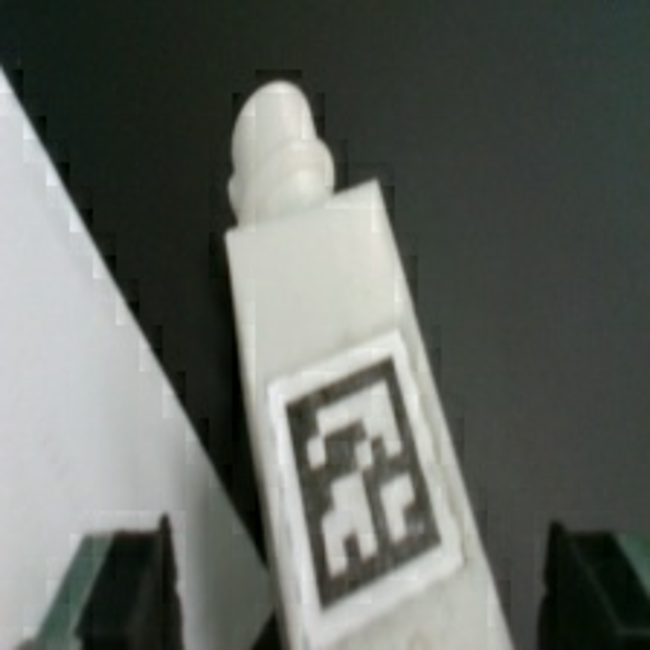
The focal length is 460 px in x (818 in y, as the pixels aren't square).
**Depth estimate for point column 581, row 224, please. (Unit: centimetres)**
Around 13.4cm.

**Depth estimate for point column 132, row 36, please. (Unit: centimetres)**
Around 14.3cm.

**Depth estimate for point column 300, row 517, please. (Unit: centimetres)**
Around 7.0cm.

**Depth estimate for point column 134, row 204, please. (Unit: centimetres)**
Around 12.3cm.

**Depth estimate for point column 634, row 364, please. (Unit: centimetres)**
Around 12.0cm.

